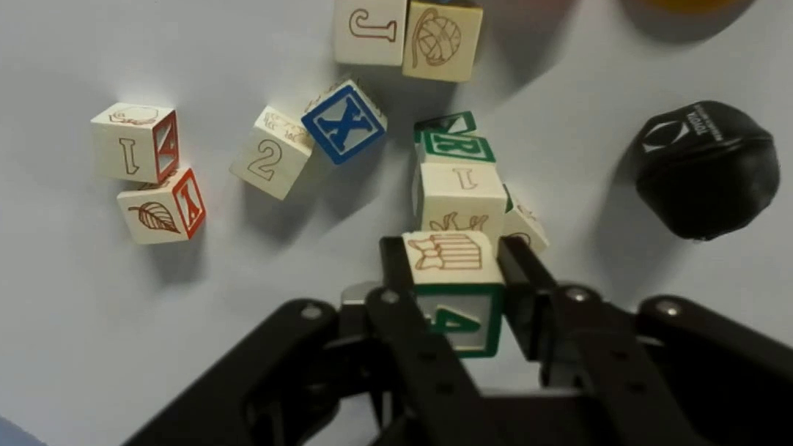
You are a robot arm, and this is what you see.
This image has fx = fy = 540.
**Question:** Starting at the pale-wood cube @ (443,28) and applying the offset to the pale wooden cube @ (267,165) twice, on which side of the pale wooden cube @ (267,165) do you land, right or left?
a. left
b. right
**Answer:** a

**Question:** If the pale-wood cube @ (443,28) were moved slightly leftward in the frame, would it get farther from the pale wooden cube @ (267,165) in the image?
a. yes
b. no
**Answer:** b

